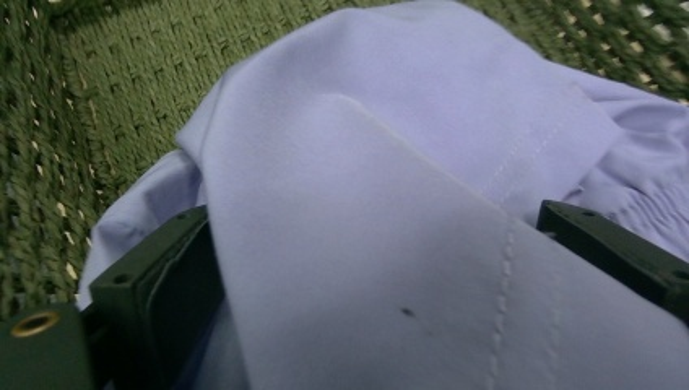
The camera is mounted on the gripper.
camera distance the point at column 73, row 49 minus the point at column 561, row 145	8.2cm
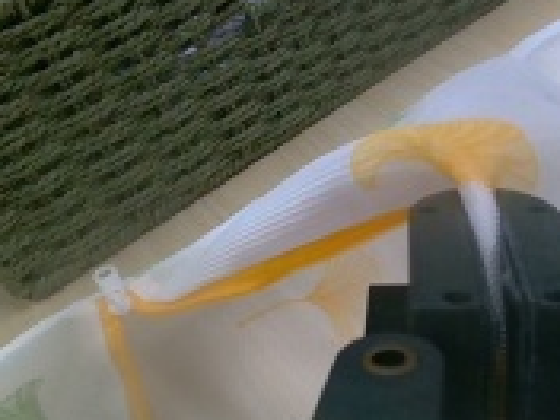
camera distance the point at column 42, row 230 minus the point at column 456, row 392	24.2cm
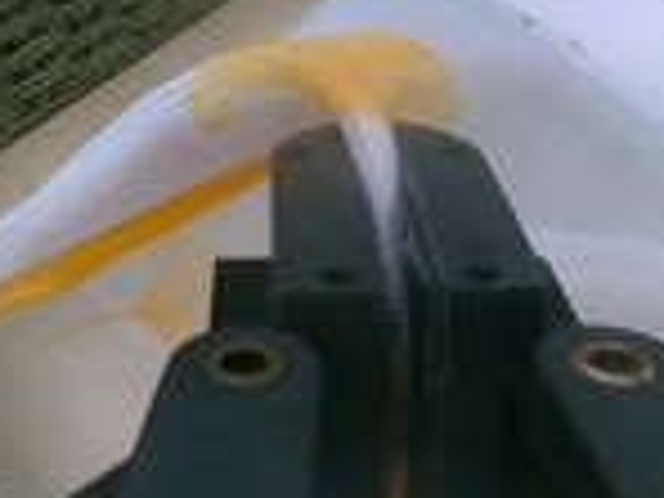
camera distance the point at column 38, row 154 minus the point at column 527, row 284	26.1cm
